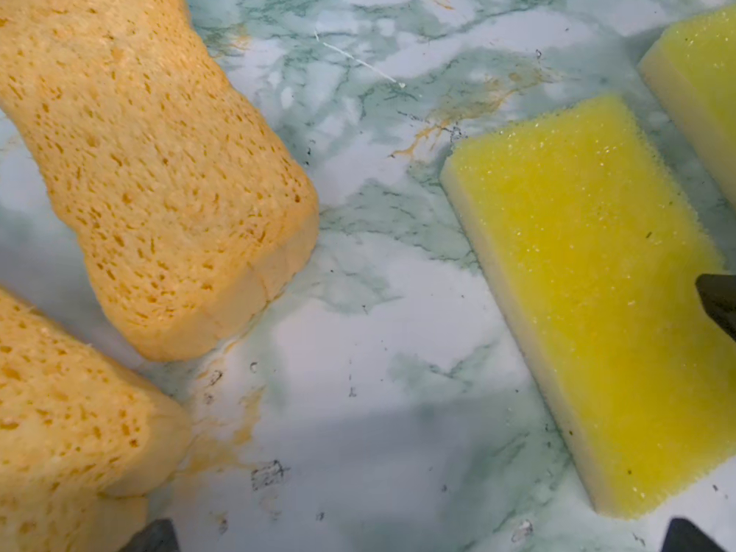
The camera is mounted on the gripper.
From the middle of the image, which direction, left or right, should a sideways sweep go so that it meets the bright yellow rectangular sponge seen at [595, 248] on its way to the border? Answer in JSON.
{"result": "right"}
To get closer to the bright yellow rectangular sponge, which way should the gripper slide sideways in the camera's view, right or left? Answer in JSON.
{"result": "right"}
